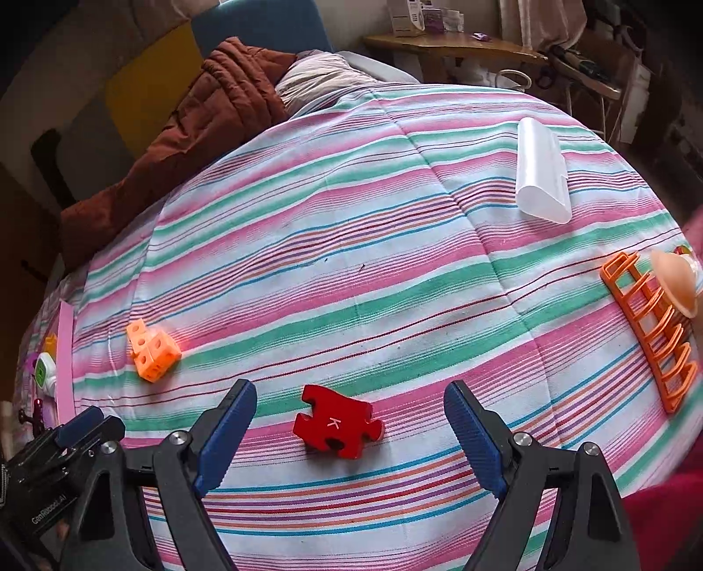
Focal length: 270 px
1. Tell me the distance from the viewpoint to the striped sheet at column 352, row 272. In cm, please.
~18.6 cm
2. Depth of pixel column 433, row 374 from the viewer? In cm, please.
~14.3 cm
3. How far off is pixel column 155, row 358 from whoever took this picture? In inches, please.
~6.6 in
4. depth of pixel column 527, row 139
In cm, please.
~18.6 cm
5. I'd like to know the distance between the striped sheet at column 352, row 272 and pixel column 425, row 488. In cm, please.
~14.3 cm
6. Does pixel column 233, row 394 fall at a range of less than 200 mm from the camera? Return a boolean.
true
